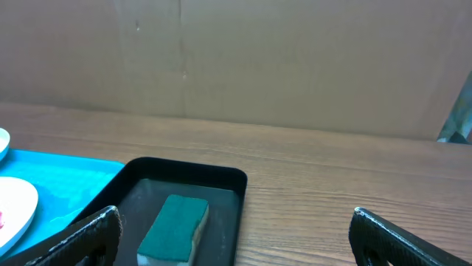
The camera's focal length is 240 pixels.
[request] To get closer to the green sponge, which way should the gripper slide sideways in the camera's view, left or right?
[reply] left
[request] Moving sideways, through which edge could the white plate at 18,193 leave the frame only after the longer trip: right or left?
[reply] right
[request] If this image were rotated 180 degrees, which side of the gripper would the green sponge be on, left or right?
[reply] right
